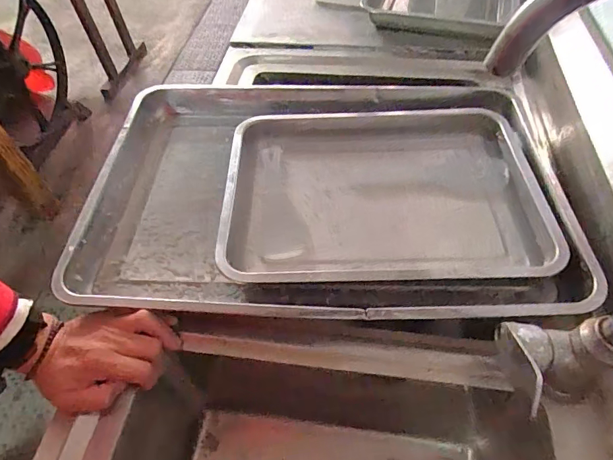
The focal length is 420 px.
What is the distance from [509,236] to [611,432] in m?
0.224

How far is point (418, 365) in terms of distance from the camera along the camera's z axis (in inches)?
17.26

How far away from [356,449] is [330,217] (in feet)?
1.113

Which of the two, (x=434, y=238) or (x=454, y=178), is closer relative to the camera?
(x=434, y=238)

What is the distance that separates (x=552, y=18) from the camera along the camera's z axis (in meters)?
0.259

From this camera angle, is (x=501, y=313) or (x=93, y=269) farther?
(x=93, y=269)

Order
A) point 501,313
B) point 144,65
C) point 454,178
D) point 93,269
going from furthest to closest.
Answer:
point 144,65 → point 454,178 → point 93,269 → point 501,313

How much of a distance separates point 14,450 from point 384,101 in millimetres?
1281

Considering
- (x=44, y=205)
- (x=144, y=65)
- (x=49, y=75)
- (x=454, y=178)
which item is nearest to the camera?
(x=454, y=178)

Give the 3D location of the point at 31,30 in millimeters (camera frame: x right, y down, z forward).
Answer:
(-1181, -856, 1786)

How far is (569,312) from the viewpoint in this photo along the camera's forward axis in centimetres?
41.7

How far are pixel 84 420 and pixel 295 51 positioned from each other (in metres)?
0.699

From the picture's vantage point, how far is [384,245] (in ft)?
1.684

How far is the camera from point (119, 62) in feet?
7.551

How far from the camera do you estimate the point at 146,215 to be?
1.825 ft

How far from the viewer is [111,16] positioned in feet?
7.509

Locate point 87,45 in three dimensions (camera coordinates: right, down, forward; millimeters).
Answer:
(-1201, -1009, 2281)

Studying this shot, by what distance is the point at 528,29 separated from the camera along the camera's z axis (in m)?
0.272

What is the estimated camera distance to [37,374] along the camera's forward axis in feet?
1.319

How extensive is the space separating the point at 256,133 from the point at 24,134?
145.0 centimetres

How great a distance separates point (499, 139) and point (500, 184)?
8.0 centimetres

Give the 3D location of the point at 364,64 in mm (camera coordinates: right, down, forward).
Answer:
(110, -312, 786)

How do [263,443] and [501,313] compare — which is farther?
[263,443]
